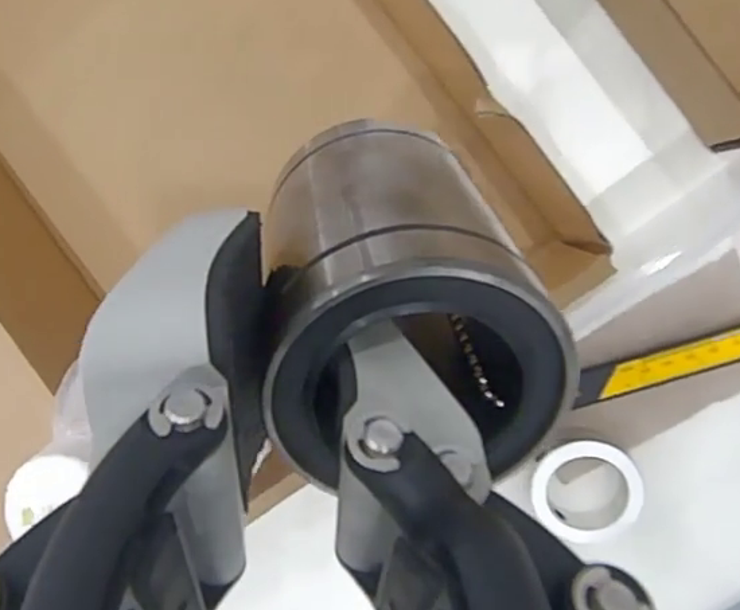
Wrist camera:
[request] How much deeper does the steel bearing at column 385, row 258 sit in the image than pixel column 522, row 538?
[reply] 2.4 cm
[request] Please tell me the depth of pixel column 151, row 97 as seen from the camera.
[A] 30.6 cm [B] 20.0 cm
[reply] [A] 30.6 cm
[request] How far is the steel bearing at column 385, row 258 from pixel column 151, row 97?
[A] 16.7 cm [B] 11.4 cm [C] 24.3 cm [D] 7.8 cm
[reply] [C] 24.3 cm
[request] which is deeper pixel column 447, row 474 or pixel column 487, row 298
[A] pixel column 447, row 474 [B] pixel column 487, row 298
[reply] [B] pixel column 487, row 298
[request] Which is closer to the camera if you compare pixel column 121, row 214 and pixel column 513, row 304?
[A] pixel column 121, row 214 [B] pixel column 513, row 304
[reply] [B] pixel column 513, row 304
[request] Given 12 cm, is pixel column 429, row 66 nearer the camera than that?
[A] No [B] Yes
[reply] [A] No
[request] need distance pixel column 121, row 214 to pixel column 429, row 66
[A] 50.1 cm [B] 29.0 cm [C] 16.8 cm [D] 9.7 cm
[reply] [C] 16.8 cm
